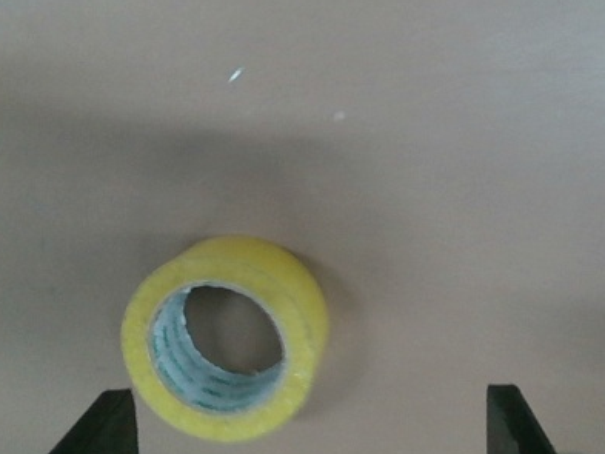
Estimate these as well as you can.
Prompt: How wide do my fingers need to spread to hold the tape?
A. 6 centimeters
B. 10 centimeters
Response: B. 10 centimeters

